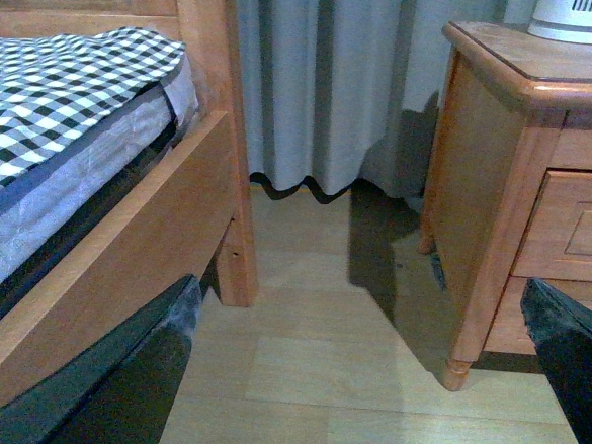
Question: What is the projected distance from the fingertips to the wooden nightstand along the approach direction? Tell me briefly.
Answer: Looks like 0.300 m.

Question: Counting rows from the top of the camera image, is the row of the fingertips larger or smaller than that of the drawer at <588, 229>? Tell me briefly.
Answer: The row number is larger for the fingertips.

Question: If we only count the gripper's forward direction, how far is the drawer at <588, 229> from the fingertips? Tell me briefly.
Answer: Close to 0.289 m.

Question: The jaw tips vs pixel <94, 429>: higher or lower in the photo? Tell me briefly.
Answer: In the photo, the jaw tips appear higher than pixel <94, 429>.

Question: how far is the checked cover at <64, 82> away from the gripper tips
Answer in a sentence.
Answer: The fingertips are 0.343 m from the checked cover.

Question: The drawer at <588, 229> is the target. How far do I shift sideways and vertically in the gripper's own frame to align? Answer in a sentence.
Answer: Move 0.282 m right and 0.171 m down.

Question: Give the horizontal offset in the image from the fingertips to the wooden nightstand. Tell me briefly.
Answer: Approximately 0.218 m right.

